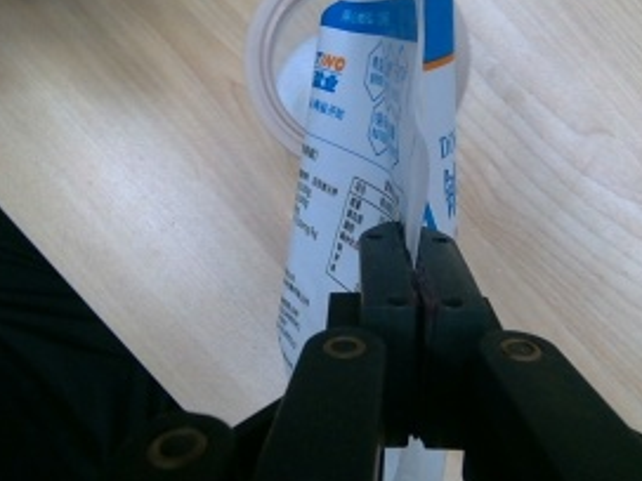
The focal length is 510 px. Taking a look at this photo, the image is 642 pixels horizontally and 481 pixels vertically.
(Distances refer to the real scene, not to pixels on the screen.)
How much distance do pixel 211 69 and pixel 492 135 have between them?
0.15 m

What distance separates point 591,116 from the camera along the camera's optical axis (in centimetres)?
25.7

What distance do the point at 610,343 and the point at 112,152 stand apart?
28.5cm

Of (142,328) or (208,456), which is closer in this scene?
(208,456)

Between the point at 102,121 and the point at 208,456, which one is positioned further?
the point at 102,121

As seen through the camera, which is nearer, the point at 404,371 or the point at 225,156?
the point at 404,371

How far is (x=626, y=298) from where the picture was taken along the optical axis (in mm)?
256

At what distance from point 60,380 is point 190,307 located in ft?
0.36

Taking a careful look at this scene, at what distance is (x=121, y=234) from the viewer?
0.29 m

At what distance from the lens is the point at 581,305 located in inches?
10.20

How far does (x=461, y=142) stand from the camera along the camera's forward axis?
26.5 cm

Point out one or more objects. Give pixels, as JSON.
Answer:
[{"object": "pouch", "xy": [369, 154]}]

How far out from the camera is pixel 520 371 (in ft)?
0.22

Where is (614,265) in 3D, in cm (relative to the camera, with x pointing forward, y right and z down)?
(25.7, 15.4, 1.3)

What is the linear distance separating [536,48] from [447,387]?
237 mm

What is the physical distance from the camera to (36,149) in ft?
0.95

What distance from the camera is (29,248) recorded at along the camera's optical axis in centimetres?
35.2

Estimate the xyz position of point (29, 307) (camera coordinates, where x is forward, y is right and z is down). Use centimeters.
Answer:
(33.8, -18.4, 4.3)
